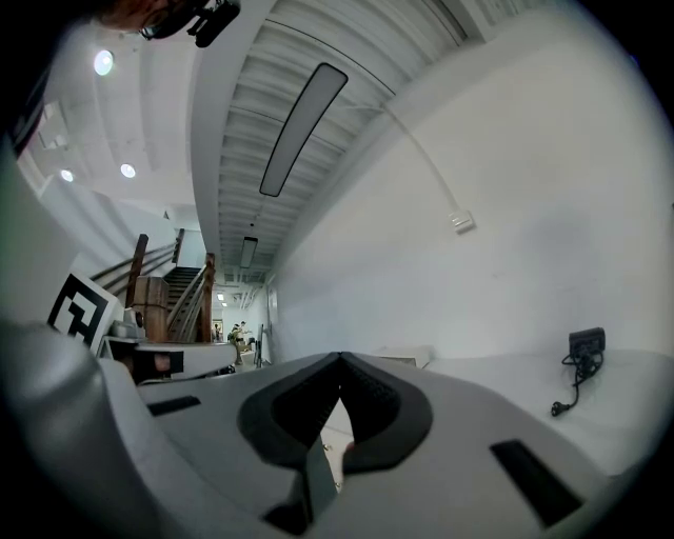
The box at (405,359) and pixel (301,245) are 1.9 m apart.
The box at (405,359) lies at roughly 0.6 m from the camera.
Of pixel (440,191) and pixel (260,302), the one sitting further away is pixel (260,302).
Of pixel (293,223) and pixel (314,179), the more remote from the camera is pixel (293,223).
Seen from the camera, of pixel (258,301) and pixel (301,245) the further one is pixel (258,301).
